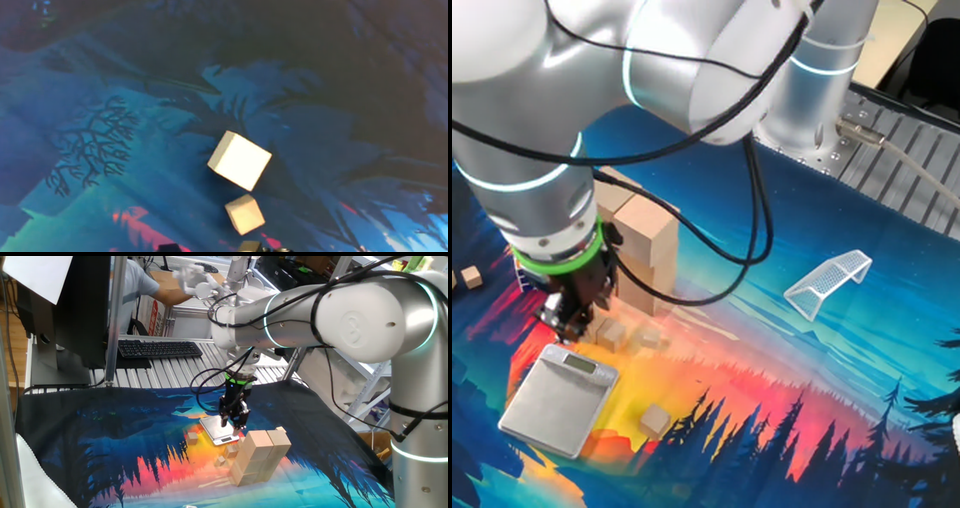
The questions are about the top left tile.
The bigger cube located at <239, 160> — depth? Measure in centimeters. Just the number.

29.0

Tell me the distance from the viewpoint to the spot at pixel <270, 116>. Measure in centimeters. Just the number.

32.5

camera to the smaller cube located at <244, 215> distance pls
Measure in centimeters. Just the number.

30.4

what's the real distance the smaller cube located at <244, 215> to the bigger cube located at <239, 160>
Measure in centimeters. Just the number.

4.3

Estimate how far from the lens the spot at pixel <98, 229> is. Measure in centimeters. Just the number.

30.2

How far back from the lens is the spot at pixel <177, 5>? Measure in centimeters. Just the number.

30.6

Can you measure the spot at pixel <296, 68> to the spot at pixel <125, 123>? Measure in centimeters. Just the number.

13.5

